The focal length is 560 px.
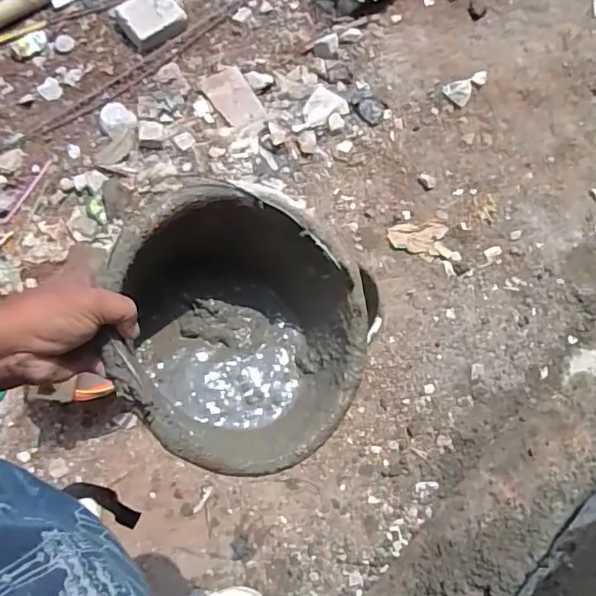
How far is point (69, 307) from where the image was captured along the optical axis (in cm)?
39.9

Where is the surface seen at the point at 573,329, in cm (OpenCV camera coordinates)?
(81.5, 9.9, 165.8)

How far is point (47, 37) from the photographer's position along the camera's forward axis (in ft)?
6.88

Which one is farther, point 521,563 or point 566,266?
point 566,266

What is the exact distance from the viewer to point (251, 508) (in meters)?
1.42

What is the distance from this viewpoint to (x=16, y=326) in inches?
15.23

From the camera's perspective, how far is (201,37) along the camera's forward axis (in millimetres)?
2156

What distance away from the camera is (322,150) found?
6.251ft

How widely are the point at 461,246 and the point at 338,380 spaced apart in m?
1.32

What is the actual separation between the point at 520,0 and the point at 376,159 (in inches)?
37.64

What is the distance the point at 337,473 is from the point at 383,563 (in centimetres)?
25.2

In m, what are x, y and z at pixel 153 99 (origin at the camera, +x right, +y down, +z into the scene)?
(-0.498, -0.676, 1.965)

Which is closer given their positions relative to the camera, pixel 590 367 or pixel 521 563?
pixel 521 563

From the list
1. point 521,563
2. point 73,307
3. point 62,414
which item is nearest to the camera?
point 73,307

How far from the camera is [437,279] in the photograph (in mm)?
1705

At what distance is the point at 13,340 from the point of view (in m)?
0.39

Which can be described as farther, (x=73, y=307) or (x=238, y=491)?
(x=238, y=491)

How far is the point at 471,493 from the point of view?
4.674 ft

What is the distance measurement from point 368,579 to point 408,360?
60.0 cm

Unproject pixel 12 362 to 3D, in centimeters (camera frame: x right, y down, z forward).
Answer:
(-20.5, 4.7, 39.2)

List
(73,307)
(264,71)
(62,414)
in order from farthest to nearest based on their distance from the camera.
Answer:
(264,71) → (62,414) → (73,307)

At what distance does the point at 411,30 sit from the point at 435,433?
1.51 m

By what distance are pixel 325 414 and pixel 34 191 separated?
5.199 feet
